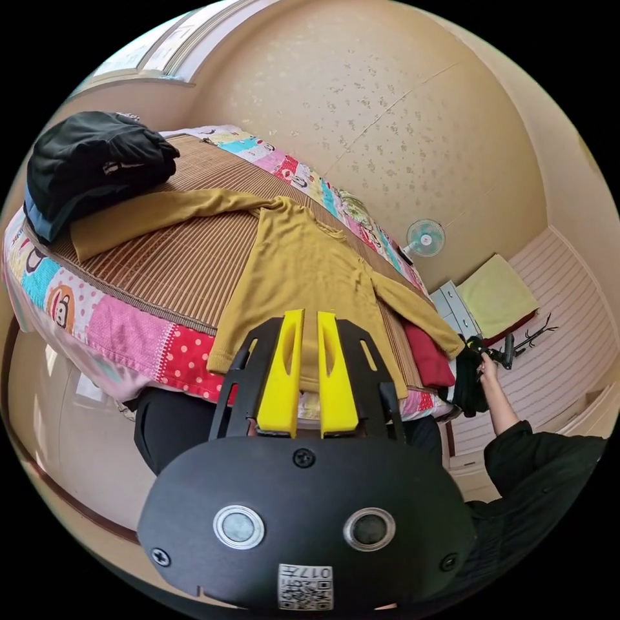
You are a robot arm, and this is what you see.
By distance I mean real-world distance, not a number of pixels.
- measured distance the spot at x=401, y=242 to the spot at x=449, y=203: 2.6ft
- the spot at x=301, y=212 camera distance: 2.3ft
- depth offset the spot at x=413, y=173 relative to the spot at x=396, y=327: 2.0ft
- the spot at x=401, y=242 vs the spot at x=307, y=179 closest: the spot at x=307, y=179
